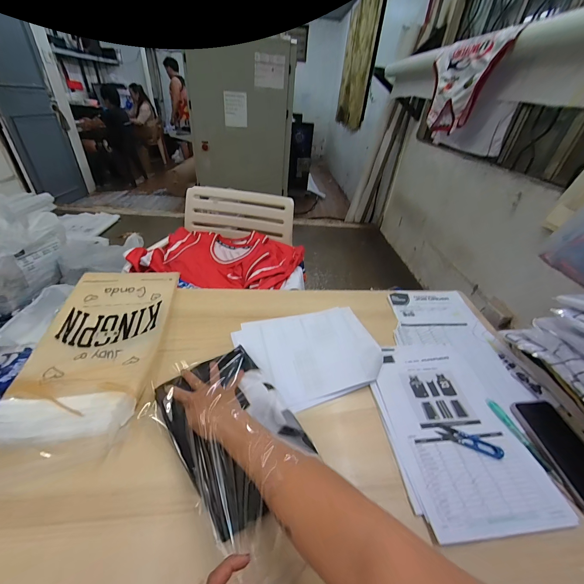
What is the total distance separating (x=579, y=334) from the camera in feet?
1.563

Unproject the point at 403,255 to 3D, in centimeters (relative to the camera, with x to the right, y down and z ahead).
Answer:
(104.3, -34.2, 256.1)

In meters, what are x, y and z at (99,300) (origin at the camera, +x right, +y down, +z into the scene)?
(-0.446, 0.020, 0.632)

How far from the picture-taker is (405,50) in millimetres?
2137

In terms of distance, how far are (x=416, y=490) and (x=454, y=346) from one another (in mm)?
331

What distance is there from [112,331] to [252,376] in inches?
12.28

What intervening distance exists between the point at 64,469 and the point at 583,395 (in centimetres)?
83.8

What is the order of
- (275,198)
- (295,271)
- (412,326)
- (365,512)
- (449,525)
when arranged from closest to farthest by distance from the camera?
1. (365,512)
2. (449,525)
3. (412,326)
4. (295,271)
5. (275,198)

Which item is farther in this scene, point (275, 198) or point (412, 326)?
point (275, 198)

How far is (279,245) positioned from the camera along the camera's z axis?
3.411 feet

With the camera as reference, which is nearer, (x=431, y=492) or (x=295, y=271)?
(x=431, y=492)

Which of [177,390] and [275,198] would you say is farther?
[275,198]

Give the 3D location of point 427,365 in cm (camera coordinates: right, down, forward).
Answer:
(28.5, 15.4, 57.2)

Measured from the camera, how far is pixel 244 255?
953 millimetres

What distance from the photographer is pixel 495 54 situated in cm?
97.7

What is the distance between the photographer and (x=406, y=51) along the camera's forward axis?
7.007ft

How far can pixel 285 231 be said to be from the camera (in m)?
1.045

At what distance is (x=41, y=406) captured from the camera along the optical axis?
0.444 meters

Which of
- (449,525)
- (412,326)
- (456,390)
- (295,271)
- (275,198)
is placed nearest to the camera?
(449,525)

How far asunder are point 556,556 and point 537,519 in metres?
0.046

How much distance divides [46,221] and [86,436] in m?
1.669

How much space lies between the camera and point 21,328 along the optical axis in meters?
1.335

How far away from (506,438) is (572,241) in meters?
0.474
